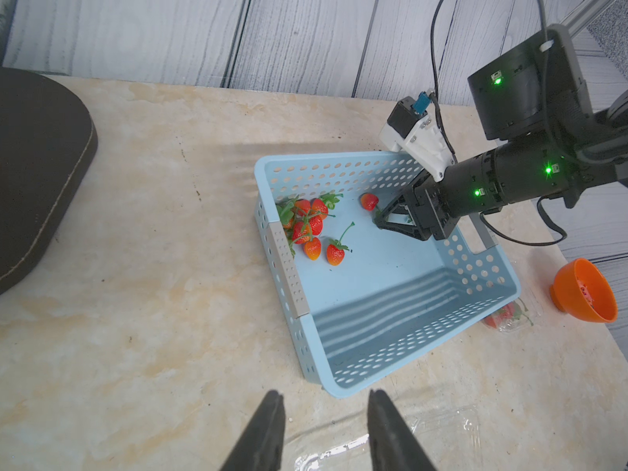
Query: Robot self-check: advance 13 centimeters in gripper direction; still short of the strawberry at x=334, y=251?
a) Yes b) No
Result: a) Yes
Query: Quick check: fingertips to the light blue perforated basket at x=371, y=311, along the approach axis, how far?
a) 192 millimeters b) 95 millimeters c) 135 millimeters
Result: a) 192 millimeters
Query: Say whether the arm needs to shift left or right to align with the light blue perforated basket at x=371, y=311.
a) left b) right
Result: b) right
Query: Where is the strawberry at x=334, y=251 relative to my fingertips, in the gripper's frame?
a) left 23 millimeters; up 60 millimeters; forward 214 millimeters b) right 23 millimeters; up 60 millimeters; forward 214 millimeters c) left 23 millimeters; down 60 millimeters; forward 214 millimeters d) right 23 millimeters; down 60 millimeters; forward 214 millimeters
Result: d) right 23 millimeters; down 60 millimeters; forward 214 millimeters
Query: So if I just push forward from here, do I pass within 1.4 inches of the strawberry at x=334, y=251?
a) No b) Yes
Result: a) No
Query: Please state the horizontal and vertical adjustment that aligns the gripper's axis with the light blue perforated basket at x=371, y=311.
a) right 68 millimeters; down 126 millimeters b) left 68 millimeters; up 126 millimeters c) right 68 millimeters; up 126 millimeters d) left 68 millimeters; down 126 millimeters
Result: a) right 68 millimeters; down 126 millimeters
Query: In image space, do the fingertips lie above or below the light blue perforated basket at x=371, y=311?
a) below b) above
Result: a) below
